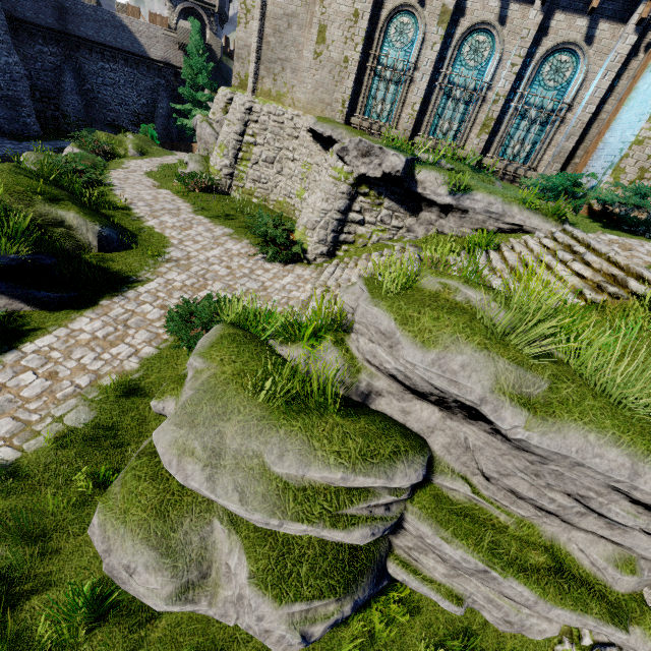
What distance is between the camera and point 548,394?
11.7 feet

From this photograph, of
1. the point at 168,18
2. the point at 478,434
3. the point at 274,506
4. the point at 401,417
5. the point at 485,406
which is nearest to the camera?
the point at 274,506

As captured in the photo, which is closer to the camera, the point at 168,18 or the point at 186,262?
the point at 186,262

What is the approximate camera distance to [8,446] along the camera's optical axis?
16.5ft

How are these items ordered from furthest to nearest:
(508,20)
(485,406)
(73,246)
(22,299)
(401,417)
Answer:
(508,20)
(73,246)
(22,299)
(401,417)
(485,406)

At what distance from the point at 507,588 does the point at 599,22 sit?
657 inches

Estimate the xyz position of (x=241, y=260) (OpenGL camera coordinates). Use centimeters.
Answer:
(-283, 218, -1097)

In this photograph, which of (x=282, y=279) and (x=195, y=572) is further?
(x=282, y=279)

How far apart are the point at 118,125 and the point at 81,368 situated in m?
39.3

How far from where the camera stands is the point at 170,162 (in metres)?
22.8

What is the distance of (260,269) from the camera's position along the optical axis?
10812 millimetres

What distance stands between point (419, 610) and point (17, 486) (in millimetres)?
6062

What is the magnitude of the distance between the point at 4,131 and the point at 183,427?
38.3 metres

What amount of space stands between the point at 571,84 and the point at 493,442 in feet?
48.5

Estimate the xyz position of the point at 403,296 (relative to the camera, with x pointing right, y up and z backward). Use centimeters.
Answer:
(112, 42, -468)

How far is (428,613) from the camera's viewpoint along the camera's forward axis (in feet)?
15.5

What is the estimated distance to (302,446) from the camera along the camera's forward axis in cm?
354

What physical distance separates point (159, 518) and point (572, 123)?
16.9m

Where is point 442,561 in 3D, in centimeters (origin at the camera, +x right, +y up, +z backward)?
(146, -293, -404)

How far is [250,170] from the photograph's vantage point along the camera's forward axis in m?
16.4

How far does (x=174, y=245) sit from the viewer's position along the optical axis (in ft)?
35.4

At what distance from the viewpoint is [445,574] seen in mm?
4055

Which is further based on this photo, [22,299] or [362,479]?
[22,299]
